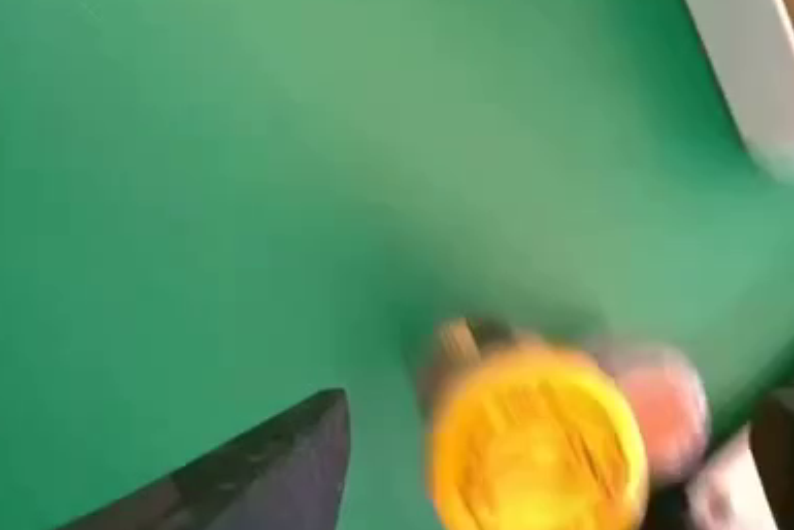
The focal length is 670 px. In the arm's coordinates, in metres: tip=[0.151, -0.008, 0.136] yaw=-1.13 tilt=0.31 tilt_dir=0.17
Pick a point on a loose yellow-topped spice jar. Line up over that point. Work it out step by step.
Loose yellow-topped spice jar: at (537, 467)
Going straight down, the gripper lands at: (520, 367)
Gap right in the image ≈ 0.004 m
Gap up in the image ≈ -0.025 m
Image right, in the arm's axes = (cos(yaw), sin(yaw)) = (cos(-1.13), sin(-1.13)) = (0.427, -0.904)
Image up, in the arm's axes = (-sin(yaw), cos(yaw)) = (0.904, 0.427)
Move = gap right * image right + gap up * image up = 0.004 * (0.427, -0.904) + (-0.025) * (0.904, 0.427) = (-0.021, -0.014) m
Goal = tip + move = (0.151, -0.008) + (-0.021, -0.014) = (0.130, -0.022) m
Length of the move = sqrt((-0.021)^2 + (-0.014)^2) = 0.025 m
Lined up to begin with (within 0.02 m)? 0.025 >= 0.02, so no
